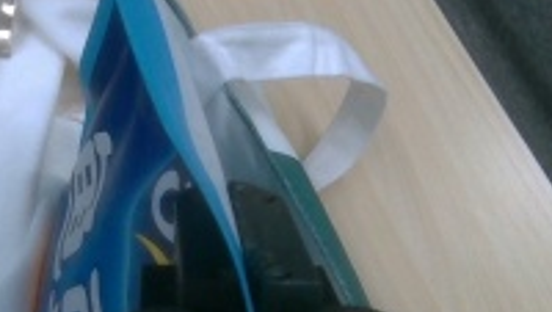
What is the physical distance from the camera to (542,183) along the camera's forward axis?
40.9 cm

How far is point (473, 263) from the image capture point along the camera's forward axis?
371mm

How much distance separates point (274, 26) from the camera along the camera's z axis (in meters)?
0.246

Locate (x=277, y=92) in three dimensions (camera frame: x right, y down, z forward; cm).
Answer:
(-0.1, -3.8, 37.3)

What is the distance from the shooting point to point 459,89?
419 millimetres

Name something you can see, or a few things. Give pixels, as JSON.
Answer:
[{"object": "blue snack bag", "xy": [117, 202]}]

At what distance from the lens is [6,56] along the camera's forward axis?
10.30 inches

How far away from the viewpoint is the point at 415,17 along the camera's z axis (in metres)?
0.432

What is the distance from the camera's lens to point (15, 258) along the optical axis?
211 mm

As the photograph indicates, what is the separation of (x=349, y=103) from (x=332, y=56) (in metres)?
0.067

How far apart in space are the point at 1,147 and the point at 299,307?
192 mm

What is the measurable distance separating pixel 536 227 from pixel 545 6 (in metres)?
1.121

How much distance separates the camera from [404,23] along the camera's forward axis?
427mm

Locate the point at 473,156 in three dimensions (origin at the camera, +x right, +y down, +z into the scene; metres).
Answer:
(0.119, 0.001, 0.401)
